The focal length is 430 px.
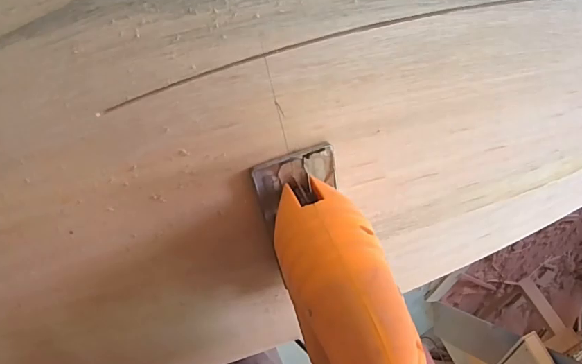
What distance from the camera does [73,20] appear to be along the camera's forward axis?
0.204 m

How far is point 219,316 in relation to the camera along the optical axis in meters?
0.418

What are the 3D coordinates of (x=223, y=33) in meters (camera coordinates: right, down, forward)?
(-0.038, -0.088, 0.239)

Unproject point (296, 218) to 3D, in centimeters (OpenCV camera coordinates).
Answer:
(0.3, 2.3, 27.6)

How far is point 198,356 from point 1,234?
27.8cm

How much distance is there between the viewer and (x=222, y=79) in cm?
25.9

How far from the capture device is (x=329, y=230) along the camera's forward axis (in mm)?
254

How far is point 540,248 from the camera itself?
1883mm

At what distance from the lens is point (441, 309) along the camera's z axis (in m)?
1.674

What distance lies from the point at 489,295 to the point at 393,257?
1878mm

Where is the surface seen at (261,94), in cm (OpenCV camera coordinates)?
(-1.9, -5.7, 27.4)

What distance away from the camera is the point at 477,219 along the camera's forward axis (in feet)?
1.519

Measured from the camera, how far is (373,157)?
34.1 cm

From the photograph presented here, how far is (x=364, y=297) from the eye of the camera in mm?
213
